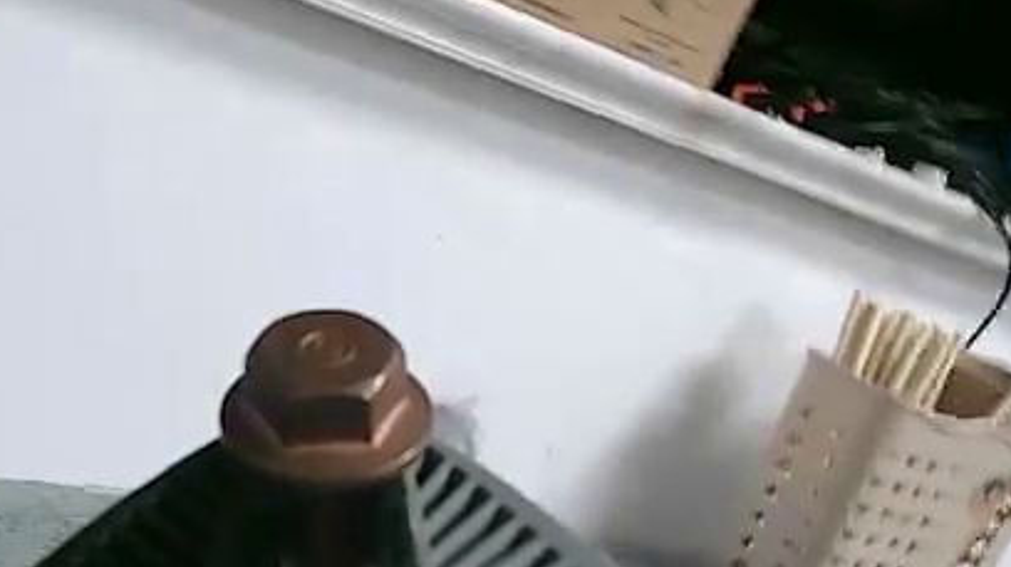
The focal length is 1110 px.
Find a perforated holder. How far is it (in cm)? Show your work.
Position in the image: (883, 508)
Opposite edges: (770, 458), (994, 562)
Span in pixels = sqrt((994 - 770)**2 + (562 - 458)**2) = 247 px
Actual span ~ 13.8 cm
Depth = focal length * actual span / span in pixels = 1110 * 13.8 / 247 = 62.0 cm
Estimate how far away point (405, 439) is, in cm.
10.6
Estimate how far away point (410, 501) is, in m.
0.10
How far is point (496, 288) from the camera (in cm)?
57.3
